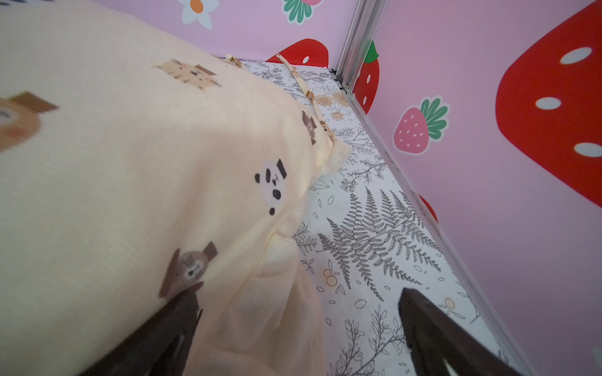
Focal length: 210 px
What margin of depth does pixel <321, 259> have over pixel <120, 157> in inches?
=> 4.2 inches
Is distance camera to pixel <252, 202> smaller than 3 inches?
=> No
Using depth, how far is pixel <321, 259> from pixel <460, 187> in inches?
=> 8.3 inches
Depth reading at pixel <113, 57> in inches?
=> 4.2 inches
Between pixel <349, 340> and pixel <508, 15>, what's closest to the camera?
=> Pixel <349, 340>
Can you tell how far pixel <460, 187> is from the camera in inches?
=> 10.5 inches
